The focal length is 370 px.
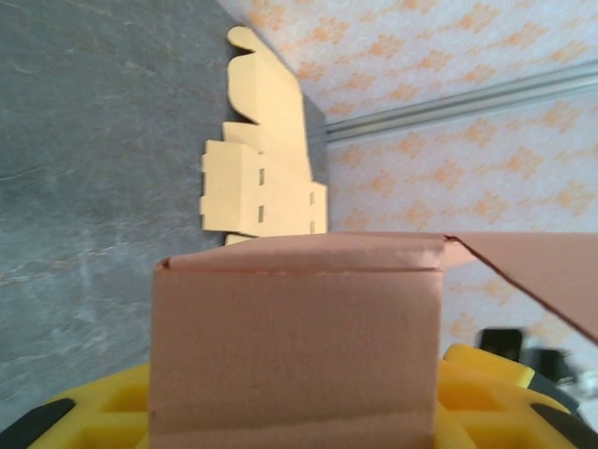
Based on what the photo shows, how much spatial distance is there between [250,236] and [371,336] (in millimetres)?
375

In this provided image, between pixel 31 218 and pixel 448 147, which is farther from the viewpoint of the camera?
pixel 448 147

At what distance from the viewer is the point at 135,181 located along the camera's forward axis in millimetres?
310

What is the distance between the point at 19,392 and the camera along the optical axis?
0.218 meters

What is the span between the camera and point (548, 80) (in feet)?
2.025

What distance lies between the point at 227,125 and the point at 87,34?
0.174 meters

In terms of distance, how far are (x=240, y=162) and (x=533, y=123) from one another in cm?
54.0

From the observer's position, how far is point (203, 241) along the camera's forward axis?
37.9cm

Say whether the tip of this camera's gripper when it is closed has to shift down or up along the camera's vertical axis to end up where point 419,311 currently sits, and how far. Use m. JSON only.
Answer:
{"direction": "up", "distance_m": 0.022}

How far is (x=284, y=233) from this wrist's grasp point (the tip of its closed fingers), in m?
0.392

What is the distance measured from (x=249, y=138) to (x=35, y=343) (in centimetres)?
29.3

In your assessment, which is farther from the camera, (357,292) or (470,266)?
(470,266)

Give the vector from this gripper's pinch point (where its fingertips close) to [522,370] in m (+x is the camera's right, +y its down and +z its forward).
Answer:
(0.112, 0.037, 0.087)

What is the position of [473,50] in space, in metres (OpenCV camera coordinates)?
(0.276, -0.269, 0.561)

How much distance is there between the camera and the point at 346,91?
2.196 feet

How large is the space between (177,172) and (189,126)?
0.181 feet

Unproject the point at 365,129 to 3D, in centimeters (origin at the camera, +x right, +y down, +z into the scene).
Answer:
(14.8, -19.9, 76.3)

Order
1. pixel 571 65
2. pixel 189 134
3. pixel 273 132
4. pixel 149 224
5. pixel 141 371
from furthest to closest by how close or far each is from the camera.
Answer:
pixel 571 65 > pixel 273 132 > pixel 189 134 > pixel 149 224 > pixel 141 371

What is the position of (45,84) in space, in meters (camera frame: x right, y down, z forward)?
(-0.171, -0.096, 0.249)

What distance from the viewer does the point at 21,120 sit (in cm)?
23.4

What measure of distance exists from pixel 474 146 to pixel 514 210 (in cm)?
13.7

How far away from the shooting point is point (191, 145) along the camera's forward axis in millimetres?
378

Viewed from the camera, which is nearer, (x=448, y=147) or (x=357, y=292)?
(x=357, y=292)

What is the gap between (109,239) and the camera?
28.3 centimetres

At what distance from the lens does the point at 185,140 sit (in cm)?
37.1

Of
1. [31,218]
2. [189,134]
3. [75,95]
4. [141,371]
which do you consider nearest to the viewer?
[141,371]

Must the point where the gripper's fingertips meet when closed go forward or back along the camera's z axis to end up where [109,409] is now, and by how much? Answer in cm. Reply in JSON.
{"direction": "back", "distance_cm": 3.0}
